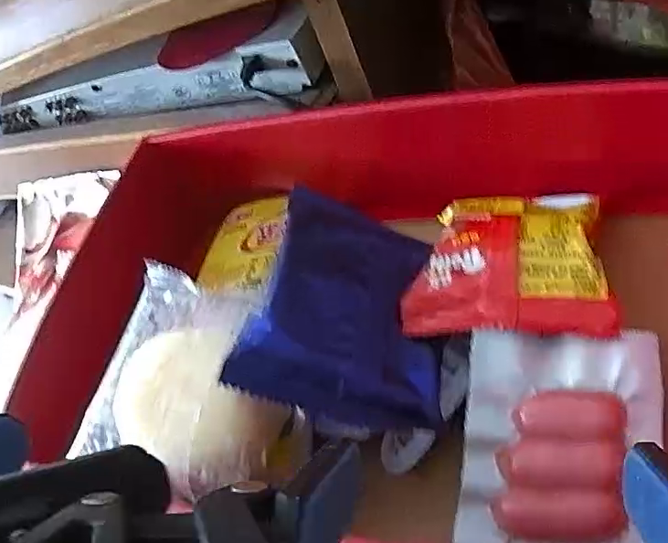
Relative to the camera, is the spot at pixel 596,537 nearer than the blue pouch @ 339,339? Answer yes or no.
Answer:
Yes.
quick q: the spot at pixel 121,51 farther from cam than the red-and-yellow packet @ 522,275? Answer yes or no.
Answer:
Yes.
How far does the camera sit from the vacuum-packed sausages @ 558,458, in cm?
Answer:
Approx. 20.5 cm.
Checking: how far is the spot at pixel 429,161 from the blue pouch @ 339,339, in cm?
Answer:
Approx. 10.7 cm.
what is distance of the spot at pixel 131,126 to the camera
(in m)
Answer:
Approx. 0.405 m.
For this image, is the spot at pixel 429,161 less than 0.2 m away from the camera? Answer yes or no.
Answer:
No.
